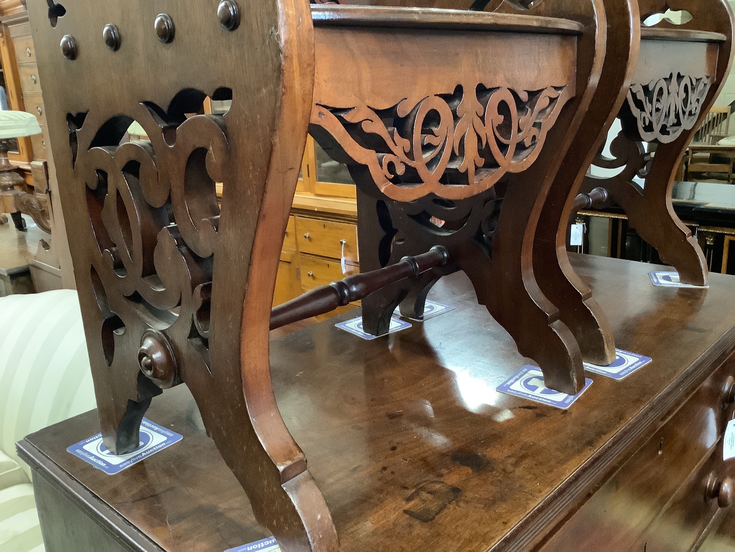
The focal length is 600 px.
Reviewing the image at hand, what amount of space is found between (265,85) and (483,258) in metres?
0.53

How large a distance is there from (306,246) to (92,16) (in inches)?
88.7

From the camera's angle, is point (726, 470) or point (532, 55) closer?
point (532, 55)

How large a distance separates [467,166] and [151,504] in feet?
1.49

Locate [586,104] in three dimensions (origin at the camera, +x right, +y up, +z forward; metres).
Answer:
(0.25, 0.20, 0.70)

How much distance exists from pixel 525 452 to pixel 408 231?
16.1 inches

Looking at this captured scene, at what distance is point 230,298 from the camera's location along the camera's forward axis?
1.50 feet

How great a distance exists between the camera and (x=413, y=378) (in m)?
0.86

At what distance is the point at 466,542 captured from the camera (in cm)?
53

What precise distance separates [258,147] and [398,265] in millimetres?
503

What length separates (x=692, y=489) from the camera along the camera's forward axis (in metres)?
0.98

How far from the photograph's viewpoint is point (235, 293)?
45 centimetres

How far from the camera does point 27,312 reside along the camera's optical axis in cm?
120

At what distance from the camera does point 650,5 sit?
116cm

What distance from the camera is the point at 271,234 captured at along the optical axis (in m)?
0.43

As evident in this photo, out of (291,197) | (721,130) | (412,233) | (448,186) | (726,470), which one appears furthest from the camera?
(721,130)

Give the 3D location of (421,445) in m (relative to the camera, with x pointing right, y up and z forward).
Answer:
(0.06, -0.19, 0.69)

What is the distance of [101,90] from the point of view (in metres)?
0.54

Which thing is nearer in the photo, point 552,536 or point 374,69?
point 374,69

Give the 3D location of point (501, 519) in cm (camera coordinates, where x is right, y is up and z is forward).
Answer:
(12, -23, 56)

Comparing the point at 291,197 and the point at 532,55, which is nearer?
the point at 291,197

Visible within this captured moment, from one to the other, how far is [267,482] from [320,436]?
25 cm

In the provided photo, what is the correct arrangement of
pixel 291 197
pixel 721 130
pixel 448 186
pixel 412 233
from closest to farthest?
pixel 291 197 < pixel 448 186 < pixel 412 233 < pixel 721 130
